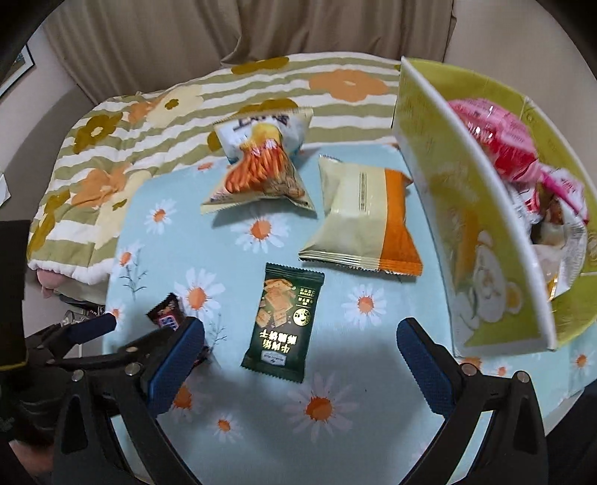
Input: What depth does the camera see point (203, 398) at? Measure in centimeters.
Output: 16.9
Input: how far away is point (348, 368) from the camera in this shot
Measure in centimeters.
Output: 17.3
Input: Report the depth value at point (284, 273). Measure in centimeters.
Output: 20.2
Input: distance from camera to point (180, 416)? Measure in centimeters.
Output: 16.0
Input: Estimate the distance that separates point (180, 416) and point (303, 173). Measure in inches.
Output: 11.8
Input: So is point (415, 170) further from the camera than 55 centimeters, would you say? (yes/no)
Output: No.
